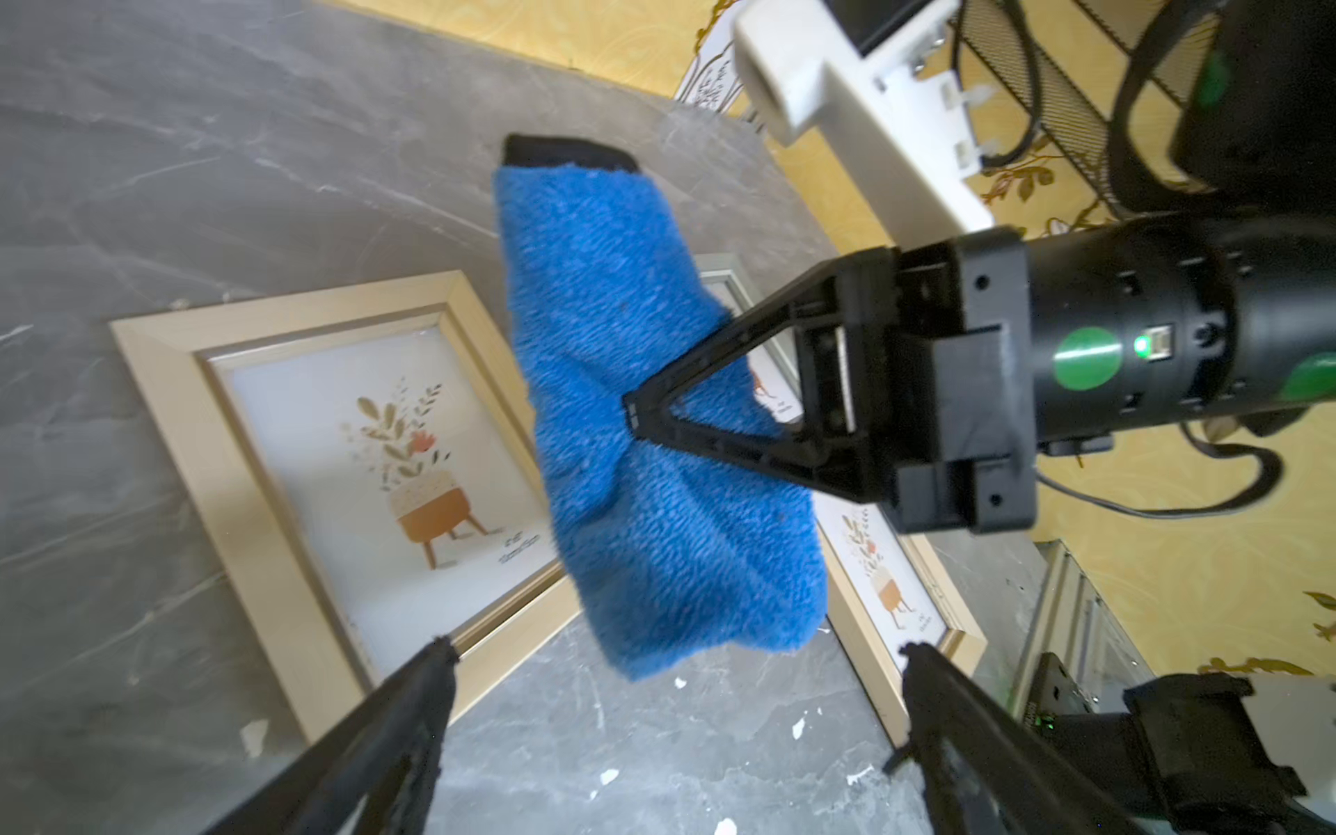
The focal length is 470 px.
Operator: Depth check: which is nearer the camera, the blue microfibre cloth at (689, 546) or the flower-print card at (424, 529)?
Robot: The blue microfibre cloth is nearer the lens.
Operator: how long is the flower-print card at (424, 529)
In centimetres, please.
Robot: 14.3 centimetres end to end.
